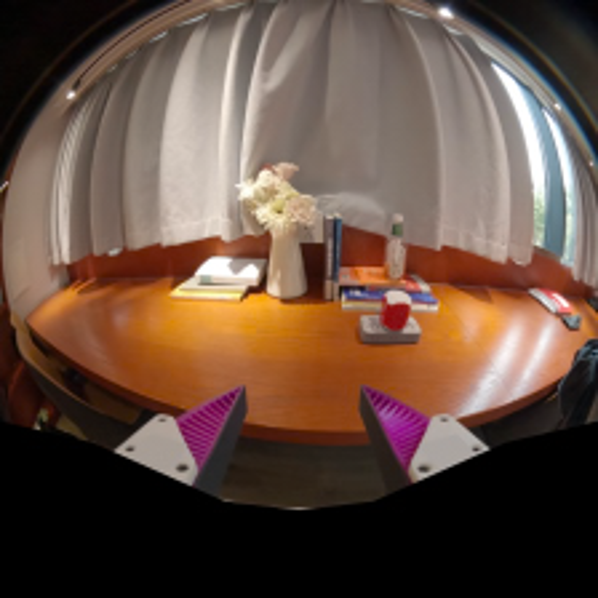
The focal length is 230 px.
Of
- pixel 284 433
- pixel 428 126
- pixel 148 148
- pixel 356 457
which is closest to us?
pixel 284 433

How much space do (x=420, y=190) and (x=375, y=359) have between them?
523 millimetres

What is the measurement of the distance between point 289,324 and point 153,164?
759 mm

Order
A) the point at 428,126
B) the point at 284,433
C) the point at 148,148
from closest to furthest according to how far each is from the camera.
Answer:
the point at 284,433 → the point at 428,126 → the point at 148,148

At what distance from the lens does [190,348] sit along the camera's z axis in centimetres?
48.6

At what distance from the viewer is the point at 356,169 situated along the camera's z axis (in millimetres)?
683

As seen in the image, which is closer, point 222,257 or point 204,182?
point 204,182

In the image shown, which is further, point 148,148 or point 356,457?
point 356,457

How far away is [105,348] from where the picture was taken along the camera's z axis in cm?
45.8

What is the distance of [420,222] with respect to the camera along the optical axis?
62.1cm

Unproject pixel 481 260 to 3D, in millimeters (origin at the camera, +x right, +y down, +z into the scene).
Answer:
(746, -156, 725)

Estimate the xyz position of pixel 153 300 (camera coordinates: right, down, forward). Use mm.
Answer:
(-527, 7, 725)

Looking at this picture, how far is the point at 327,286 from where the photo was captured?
0.671 m

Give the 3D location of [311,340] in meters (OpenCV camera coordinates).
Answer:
(0.025, 0.093, 0.515)

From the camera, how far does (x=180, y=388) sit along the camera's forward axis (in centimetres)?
37.3

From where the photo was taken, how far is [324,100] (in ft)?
1.803

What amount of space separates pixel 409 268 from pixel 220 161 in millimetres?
731

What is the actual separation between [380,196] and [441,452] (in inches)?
31.28

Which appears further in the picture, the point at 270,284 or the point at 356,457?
the point at 356,457

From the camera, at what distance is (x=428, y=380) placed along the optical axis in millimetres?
374

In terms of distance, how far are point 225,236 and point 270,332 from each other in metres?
0.334

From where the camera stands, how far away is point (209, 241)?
0.854 m

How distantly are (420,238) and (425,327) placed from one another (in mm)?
282
